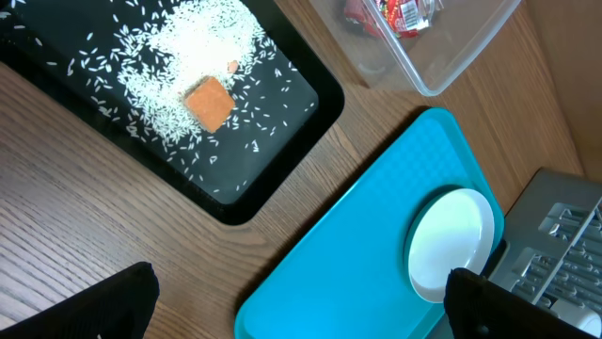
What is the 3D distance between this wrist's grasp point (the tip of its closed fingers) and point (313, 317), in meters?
0.356

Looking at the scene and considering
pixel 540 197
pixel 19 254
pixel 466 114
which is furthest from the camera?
pixel 540 197

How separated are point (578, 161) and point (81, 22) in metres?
0.841

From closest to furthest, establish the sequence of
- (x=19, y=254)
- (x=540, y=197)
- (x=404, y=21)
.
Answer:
(x=19, y=254), (x=404, y=21), (x=540, y=197)

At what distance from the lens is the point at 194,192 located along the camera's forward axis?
0.314 metres

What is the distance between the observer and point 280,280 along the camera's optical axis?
1.241 ft

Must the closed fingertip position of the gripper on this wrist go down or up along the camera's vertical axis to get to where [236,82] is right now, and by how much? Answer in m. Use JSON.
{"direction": "up", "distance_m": 0.124}

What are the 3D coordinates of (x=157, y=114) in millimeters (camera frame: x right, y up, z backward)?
(-137, 53, -289)

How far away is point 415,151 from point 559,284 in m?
0.417

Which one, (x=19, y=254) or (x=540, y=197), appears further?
(x=540, y=197)

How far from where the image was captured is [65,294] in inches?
11.28

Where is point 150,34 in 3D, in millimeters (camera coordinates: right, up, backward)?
(-137, 123, -275)

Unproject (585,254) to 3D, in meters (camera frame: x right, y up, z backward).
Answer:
(0.474, -0.141, -0.506)

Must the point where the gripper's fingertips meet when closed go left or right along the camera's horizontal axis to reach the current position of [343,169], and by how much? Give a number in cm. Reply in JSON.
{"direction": "right", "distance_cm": 5.4}

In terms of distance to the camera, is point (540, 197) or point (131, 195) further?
point (540, 197)

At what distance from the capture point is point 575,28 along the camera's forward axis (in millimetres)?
457

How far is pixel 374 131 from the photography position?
0.398 meters

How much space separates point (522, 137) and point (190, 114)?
0.543m

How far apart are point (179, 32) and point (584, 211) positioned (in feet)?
2.044

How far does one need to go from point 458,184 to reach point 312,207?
25.1cm

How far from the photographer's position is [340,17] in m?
0.324

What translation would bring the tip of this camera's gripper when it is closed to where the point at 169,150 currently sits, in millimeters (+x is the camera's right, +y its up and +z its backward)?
(-129, 54, -204)

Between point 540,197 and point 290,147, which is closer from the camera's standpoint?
point 290,147

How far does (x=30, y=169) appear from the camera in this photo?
25.9 cm

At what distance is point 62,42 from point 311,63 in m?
0.221

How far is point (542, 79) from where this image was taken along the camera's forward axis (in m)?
0.522

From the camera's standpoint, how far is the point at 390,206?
16.90 inches
